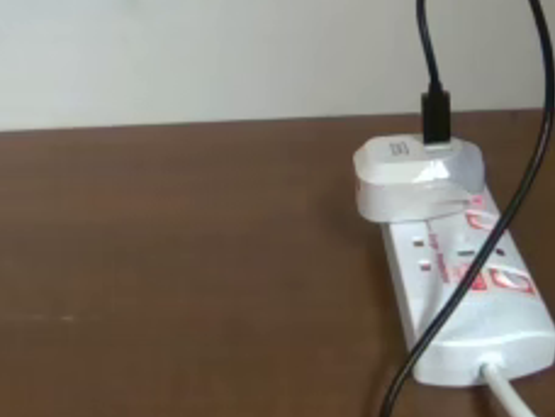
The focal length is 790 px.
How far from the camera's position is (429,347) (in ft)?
1.167

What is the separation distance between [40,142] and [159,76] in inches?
4.15

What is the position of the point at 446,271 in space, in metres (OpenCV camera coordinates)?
(0.083, 0.031, 0.389)

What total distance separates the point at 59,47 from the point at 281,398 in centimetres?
36.2

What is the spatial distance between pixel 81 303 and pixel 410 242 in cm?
17.7

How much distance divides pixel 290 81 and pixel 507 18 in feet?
0.555

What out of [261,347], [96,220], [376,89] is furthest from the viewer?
[376,89]

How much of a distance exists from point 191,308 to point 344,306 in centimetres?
8.0

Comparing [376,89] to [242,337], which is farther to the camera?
[376,89]

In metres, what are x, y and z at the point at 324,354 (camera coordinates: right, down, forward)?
(0.022, 0.070, 0.379)

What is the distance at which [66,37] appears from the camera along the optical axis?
0.596 m

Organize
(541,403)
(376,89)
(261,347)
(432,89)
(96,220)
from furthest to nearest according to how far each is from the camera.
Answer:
(376,89), (96,220), (432,89), (261,347), (541,403)

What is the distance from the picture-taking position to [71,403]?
35.7cm

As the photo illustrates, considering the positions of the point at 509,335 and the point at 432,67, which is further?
the point at 432,67

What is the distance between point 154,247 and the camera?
469 mm

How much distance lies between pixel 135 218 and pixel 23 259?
0.075 meters

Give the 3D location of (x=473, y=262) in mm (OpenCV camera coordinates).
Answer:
(93, 25, 377)

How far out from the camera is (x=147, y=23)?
59.2cm

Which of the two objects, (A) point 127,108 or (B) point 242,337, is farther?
(A) point 127,108

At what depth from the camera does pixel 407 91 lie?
2.038 ft

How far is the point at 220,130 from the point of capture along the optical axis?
61.1 cm

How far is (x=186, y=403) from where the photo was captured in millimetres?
354

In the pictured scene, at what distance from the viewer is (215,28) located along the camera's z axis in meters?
0.593
